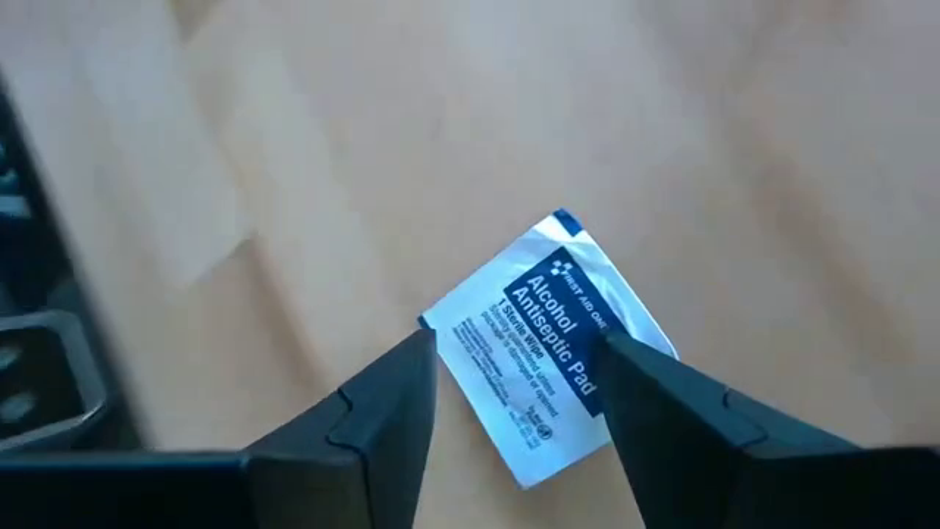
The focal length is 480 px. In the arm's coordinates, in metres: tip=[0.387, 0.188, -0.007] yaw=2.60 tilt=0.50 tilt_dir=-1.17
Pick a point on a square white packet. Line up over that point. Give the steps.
Square white packet: at (547, 346)
Spot straight below the gripper: (524, 345)
Gap right in the image ≈ 0.006 m
Gap up in the image ≈ 0.000 m
Image right, in the arm's axes = (cos(yaw), sin(yaw)) = (cos(2.60), sin(2.60)) = (-0.857, 0.516)
Image up, in the arm's axes = (-sin(yaw), cos(yaw)) = (-0.516, -0.857)
Move = gap right * image right + gap up * image up = 0.006 * (-0.857, 0.516) + 0.000 * (-0.516, -0.857) = (-0.005, 0.003) m
New position = tip + move = (0.387, 0.188) + (-0.005, 0.003) = (0.382, 0.191) m
Distance to move = sqrt((-0.005)^2 + 0.003^2) = 0.006 m
Lined up already (within 0.02 m)? 0.006 < 0.02, so yes
